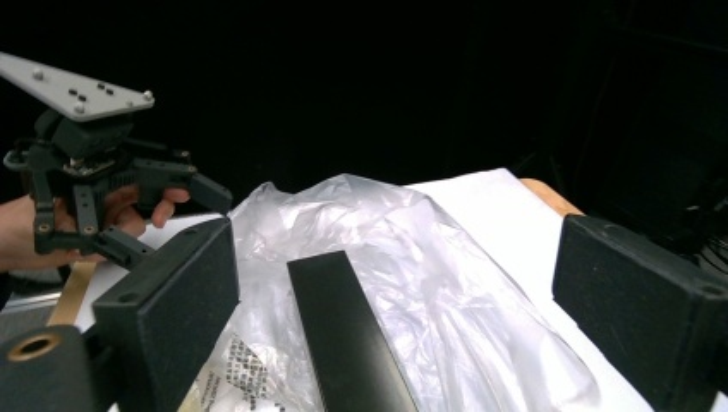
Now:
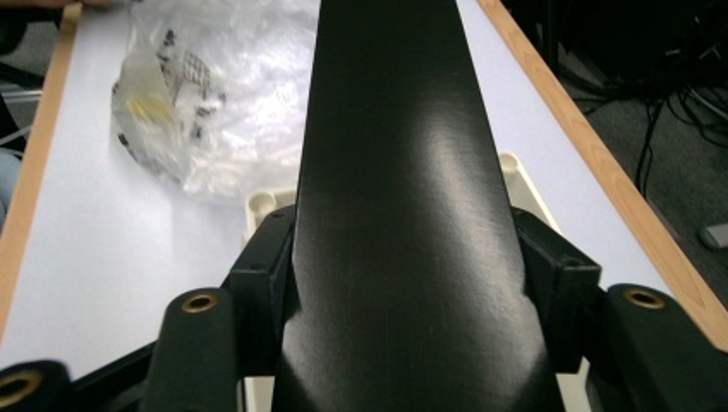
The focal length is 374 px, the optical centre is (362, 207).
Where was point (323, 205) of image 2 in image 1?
moved
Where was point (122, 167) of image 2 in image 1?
out of view
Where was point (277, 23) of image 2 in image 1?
hidden
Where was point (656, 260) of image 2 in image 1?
out of view
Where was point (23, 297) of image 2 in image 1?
out of view
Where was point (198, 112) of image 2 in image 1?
out of view
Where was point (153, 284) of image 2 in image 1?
out of view
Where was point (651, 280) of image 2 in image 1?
out of view
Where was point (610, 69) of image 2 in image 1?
[631, 227]
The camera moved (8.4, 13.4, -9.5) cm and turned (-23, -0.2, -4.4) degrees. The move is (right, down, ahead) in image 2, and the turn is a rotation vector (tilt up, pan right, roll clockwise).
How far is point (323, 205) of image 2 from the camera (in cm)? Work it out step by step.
In image 1: it moved, so can't triangulate
Estimated depth ~ 9.0 cm
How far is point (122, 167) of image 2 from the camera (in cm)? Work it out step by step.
In image 1: out of view, so can't triangulate
Estimated depth ~ 33.1 cm
